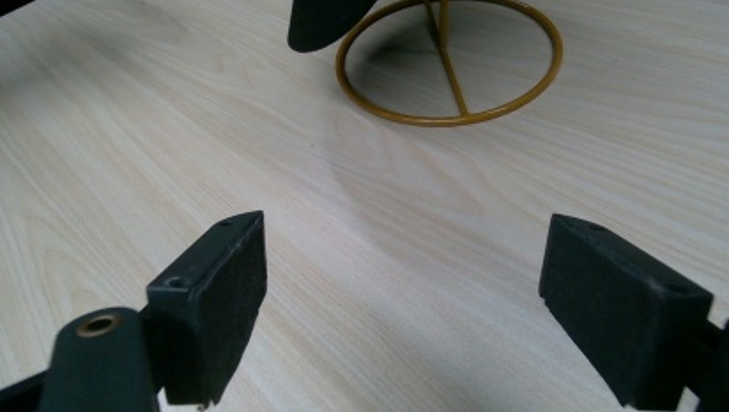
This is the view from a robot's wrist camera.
**Question:** I'd like the distance from the camera to the spot at <425, 381>. I need it in millimeters.
**Answer:** 156 millimeters

**Question:** I'd like the distance from the camera to the spot at <80, 92>. I need it in millimeters.
**Answer:** 331 millimeters

**Question:** I'd like the distance from the camera to the spot at <427, 209>. I need it in millimeters.
**Answer:** 204 millimeters

**Question:** I'd like the distance from the camera to the spot at <485, 262>. I need it in millimeters.
**Answer:** 181 millimeters

**Question:** I'd like the distance from the camera to the spot at <328, 184>. I need it in millimeters.
**Answer:** 225 millimeters

**Question:** I'd like the distance from the camera to the spot at <183, 73>. I need it in millimeters.
**Answer:** 322 millimeters

**Question:** Along the viewing direction, how far away is the spot at <337, 329>, in millimeters?
**Answer:** 175 millimeters

**Question:** Q: distance between the spot at <337, 329> and the spot at <80, 92>, in millimeters?
**Answer:** 320 millimeters

